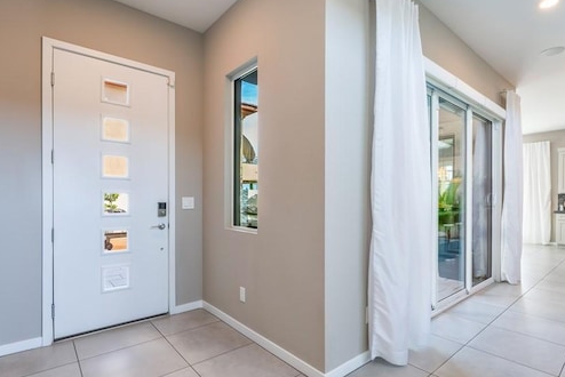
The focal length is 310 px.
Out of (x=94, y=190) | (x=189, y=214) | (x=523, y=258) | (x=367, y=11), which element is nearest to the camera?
(x=367, y=11)

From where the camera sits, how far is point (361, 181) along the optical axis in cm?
211

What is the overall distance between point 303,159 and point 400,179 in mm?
700

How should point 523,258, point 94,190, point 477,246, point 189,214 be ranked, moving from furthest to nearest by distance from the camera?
point 523,258
point 477,246
point 189,214
point 94,190

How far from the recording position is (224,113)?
9.98ft

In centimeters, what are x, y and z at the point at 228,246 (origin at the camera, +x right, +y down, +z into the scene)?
(-50, 55, 288)

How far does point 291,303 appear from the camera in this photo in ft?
6.95

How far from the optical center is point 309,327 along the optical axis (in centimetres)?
196

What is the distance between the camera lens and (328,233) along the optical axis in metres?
1.90

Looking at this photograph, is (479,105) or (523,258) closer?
(479,105)

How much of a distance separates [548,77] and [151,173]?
17.2ft

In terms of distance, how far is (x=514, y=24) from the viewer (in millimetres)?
3009

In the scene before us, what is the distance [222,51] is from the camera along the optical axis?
3091mm

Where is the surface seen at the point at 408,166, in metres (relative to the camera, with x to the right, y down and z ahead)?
(0.90, -0.15, 2.14)

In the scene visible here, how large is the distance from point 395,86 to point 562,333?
8.30ft

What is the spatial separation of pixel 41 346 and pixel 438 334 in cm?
322

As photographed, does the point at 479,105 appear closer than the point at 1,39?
No

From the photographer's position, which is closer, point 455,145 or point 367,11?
point 367,11

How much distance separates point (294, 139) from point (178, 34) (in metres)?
2.02

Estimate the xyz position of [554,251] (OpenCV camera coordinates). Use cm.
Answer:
(586, 137, 615)

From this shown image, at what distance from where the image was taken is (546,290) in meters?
3.54

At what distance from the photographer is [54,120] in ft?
8.62

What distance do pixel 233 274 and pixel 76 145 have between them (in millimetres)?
1695
